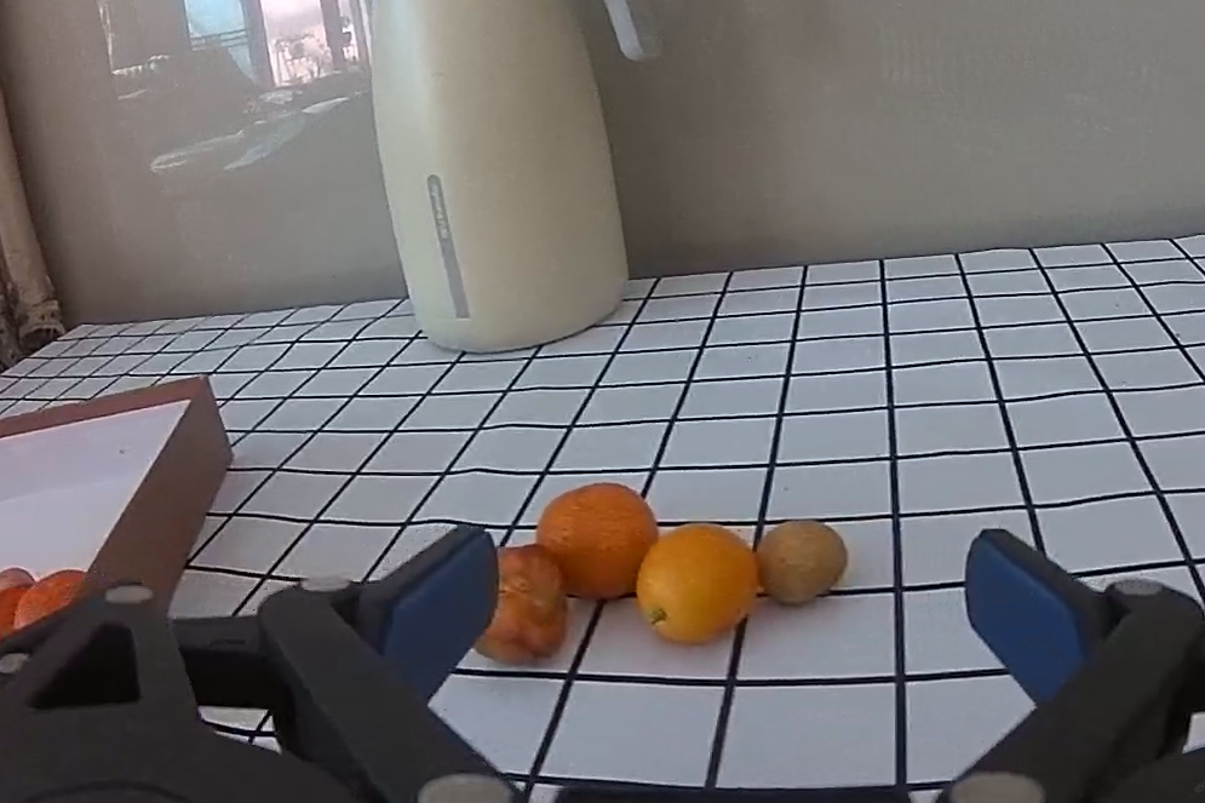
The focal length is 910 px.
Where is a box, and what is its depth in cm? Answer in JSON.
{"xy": [107, 486], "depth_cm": 37.7}
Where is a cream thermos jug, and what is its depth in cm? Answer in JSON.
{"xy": [498, 168], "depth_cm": 45.9}
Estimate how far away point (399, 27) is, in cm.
44.2
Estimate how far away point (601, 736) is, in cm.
22.5
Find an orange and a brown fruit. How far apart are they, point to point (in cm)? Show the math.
Orange: pixel (699, 573), depth ≈ 24.9 cm
Brown fruit: pixel (531, 601), depth ≈ 24.8 cm
Difference across the image ≈ 4.9 cm
Depth difference = 24.9 − 24.8 = 0.1 cm
Distance = √(difference across the image² + depth difference²) = √(4.9² + 0.1²) = 4.9 cm
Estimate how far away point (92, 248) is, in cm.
68.5
